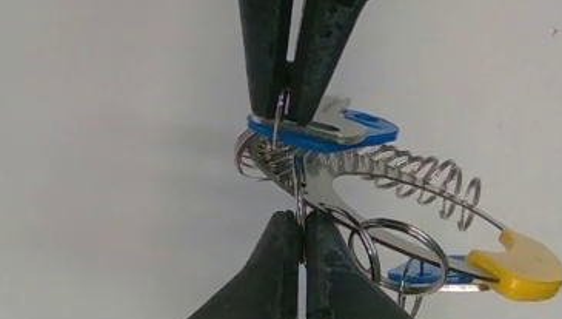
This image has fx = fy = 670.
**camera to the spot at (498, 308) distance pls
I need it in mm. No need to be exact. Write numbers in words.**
Three hundred forty-one millimetres.

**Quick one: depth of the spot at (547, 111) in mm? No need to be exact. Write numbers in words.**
Three hundred forty millimetres.

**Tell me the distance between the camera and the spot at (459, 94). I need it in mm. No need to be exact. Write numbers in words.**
Three hundred sixty-four millimetres.

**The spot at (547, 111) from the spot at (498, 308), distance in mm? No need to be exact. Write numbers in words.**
One hundred six millimetres.

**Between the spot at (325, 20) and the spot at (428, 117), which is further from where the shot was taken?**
The spot at (428, 117).

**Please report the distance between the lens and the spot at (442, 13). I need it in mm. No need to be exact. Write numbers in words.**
Three hundred seventy-four millimetres.

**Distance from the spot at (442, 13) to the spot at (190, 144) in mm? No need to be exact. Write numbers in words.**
One hundred eighty-seven millimetres.

